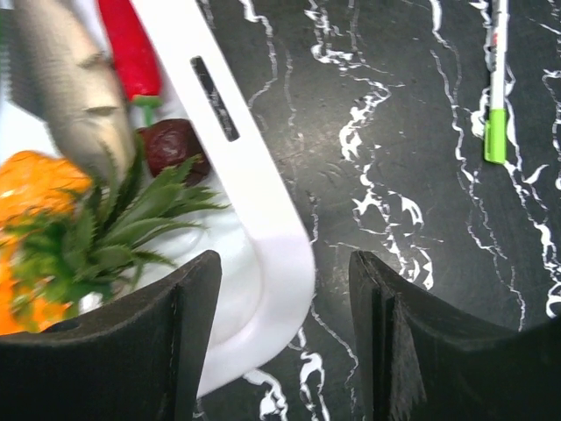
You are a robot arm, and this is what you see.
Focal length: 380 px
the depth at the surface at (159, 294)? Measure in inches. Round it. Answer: Approximately 4 in
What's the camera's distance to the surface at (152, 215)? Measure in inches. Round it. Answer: Approximately 9 in
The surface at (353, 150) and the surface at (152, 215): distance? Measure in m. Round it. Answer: Approximately 0.16 m
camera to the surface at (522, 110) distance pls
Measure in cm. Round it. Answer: Approximately 30 cm
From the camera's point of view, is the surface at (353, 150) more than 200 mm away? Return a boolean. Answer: True
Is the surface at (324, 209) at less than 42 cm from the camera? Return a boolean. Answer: True
